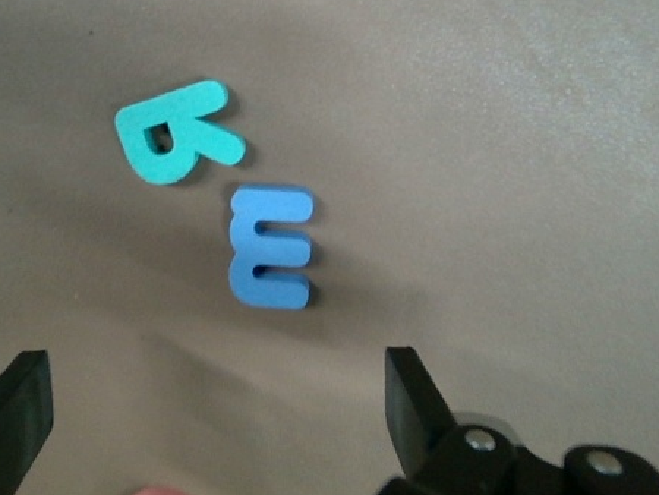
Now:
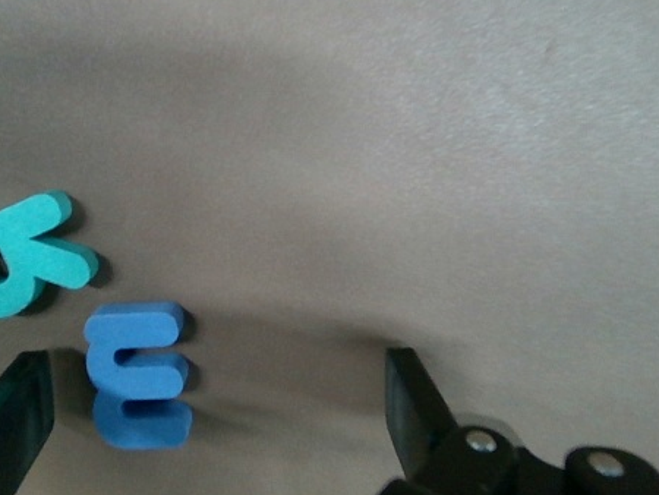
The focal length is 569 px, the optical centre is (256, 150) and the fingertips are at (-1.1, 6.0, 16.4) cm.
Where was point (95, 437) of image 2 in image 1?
[229, 290]
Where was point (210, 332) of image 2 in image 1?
[332, 216]
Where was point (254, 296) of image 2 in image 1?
[367, 192]
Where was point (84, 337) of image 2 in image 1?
[230, 208]
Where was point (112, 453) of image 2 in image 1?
[240, 305]
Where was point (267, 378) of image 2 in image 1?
[377, 261]
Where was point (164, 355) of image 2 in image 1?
[295, 231]
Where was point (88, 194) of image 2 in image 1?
[242, 87]
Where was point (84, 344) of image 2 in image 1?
[229, 214]
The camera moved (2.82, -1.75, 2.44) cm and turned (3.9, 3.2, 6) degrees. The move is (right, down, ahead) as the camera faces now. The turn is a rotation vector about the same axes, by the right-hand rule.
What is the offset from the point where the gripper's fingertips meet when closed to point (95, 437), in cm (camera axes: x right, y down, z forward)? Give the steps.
Match in image 1: (229, 290)
Lens distortion: small
Corrected for the turn = (229, 290) rotated by (-3.9, -3.2, -6) degrees = (213, 336)
Disparity in x = 213 − 95 = 118 px
Pixels from centre = 213 − 256 = -43 px
Depth = (focal length × move right − pixels from centre × move ahead) ÷ disparity = (569 × 2.82 − (-43) × 2.44) ÷ 118 = (1604.58 − (-104.92)) ÷ 118 = 1709.5 ÷ 118 = 14.5 cm
Right of the camera = (x − centre x) × depth ÷ focal length = (95 − 256) × 14.5 ÷ 569 = -4.1 cm
Down from the camera = (y − centre y) × depth ÷ focal length = (437 − 150) × 14.5 ÷ 569 = 7.3 cm
From the fingertips = (right, down, depth) − fingertips = (-4.1, 7.3, 14.5) − (-1.1, 6.0, 16.4) = (-3.0, 1.3, -1.9) cm
Between the fingers? maybe
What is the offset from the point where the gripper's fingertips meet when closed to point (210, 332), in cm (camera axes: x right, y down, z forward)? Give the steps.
Match in image 1: (332, 216)
Lens distortion: small
Corrected for the turn = (332, 216) rotated by (-3.9, -3.2, -6) degrees = (309, 248)
Disparity in x = 309 − 210 = 99 px
Pixels from centre = 309 − 256 = 53 px
Depth = (focal length × move right − pixels from centre × move ahead) ÷ disparity = (569 × 2.82 − 53 × 2.44) ÷ 99 = (1604.58 − 129.32) ÷ 99 = 1475.26 ÷ 99 = 14.9 cm
Right of the camera = (x − centre x) × depth ÷ focal length = (210 − 256) × 14.9 ÷ 569 = -1.2 cm
Down from the camera = (y − centre y) × depth ÷ focal length = (332 − 150) × 14.9 ÷ 569 = 4.8 cm
From the fingertips = (right, down, depth) − fingertips = (-1.2, 4.8, 14.9) − (-1.1, 6.0, 16.4) = (-0.1, -1.2, -1.5) cm
Between the fingers? maybe
